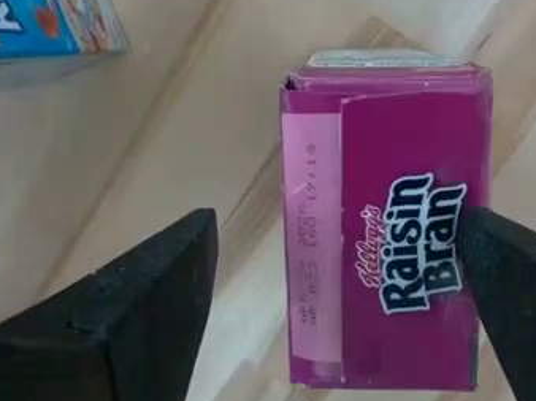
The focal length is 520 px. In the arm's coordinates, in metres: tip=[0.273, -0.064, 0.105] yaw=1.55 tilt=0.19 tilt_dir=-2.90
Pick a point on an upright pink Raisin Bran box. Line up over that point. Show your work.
Upright pink Raisin Bran box: pixel (394, 224)
Where the gripper would land: (342, 230)
Gap right in the image ≈ 0.010 m
Gap up in the image ≈ 0.004 m
Image right, in the arm's axes = (cos(yaw), sin(yaw)) = (cos(1.55), sin(1.55)) = (0.021, 1.000)
Image up, in the arm's axes = (-sin(yaw), cos(yaw)) = (-1.000, 0.021)
Move = gap right × image right + gap up × image up = 0.010 × (0.021, 1.000) + 0.004 × (-1.000, 0.021) = (-0.004, 0.010) m
Target = tip + move = (0.273, -0.064) + (-0.004, 0.010) = (0.269, -0.054) m
Length of the move = √((-0.004)² + 0.010²) = 0.011 m
Lined up already (within 0.02 m)? 0.011 < 0.02, so yes
